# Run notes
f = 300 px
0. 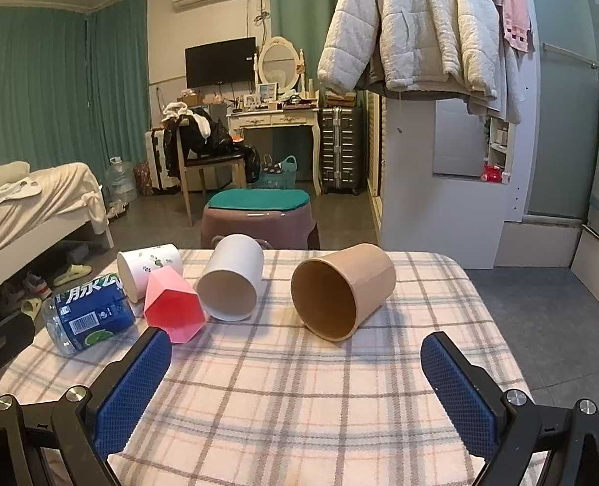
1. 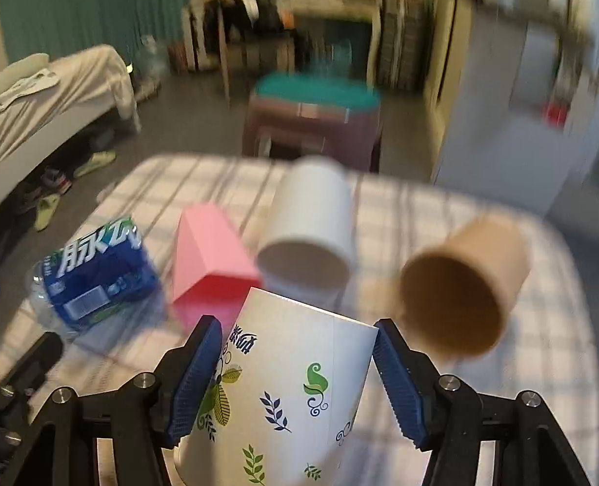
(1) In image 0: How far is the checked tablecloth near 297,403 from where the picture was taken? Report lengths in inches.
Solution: 9.1 in
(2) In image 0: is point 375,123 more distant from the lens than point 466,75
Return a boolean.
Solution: true
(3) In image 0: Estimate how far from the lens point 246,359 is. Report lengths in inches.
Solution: 11.1 in
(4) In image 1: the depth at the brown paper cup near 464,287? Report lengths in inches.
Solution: 9.4 in
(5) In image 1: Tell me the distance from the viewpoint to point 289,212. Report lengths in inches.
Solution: 8.3 in
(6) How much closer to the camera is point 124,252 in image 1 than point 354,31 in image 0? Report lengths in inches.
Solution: 23.7 in
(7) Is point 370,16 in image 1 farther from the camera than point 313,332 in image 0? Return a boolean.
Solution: true
